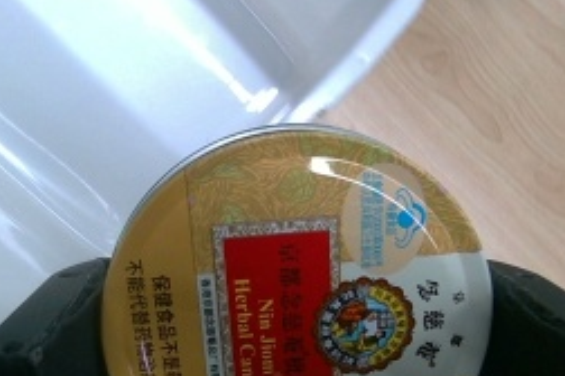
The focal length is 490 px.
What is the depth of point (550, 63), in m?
0.266
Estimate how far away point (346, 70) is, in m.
0.116
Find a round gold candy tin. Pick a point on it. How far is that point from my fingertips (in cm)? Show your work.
Where the fingertips would meet: pixel (288, 289), depth: about 11.2 cm
Round gold candy tin: pixel (299, 301), depth: about 8.1 cm
Ahead = object depth - fingertip depth = 8.1 - 11.2 = -3.1 cm
Right of the fingertips: about -0.1 cm
Down from the fingertips: about 0.0 cm
Distance = sqrt(ahead^2 + right^2 + down^2) = sqrt((-3.1)^2 + (-0.1)^2 + 0.0^2) = 3.1 cm
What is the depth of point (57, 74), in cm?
24.7
